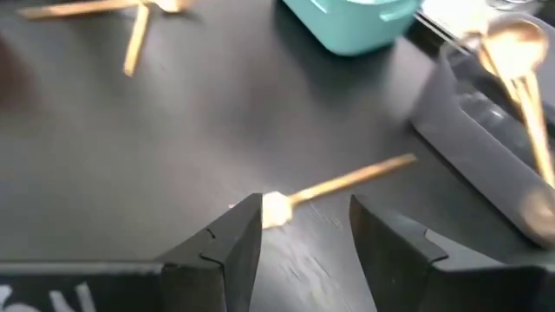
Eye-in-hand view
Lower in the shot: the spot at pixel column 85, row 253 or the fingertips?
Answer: The spot at pixel column 85, row 253 is lower in the shot.
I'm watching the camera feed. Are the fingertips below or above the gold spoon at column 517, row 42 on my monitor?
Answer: The fingertips appear below the gold spoon at column 517, row 42 in the photo.
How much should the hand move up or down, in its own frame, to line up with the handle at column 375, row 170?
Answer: Go 0.051m down.
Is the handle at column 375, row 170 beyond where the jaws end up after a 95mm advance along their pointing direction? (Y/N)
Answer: Y
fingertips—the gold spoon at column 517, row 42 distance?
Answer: Close to 0.289m.
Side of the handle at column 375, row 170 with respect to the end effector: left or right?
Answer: I'm going with right.
